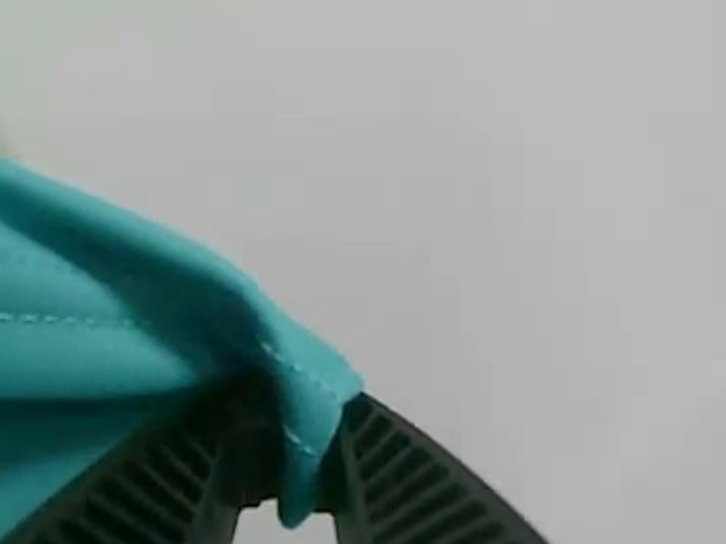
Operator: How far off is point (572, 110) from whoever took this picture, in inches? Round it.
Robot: 21 inches.
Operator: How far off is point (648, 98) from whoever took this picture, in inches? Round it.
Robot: 22 inches.
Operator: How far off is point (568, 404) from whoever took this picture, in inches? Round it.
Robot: 21 inches.
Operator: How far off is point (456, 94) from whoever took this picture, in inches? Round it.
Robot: 21 inches.
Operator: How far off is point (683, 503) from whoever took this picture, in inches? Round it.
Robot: 21 inches.
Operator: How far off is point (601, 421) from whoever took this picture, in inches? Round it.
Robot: 21 inches.
